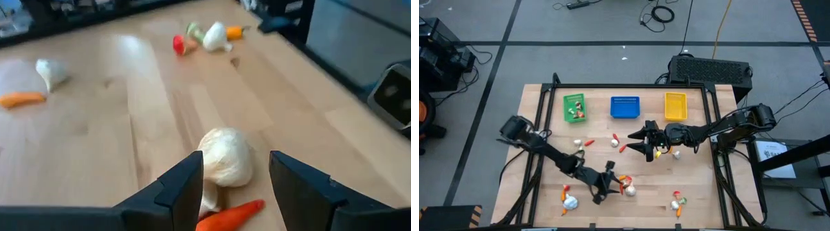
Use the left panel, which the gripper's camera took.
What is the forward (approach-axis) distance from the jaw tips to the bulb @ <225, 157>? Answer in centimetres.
4.1 centimetres

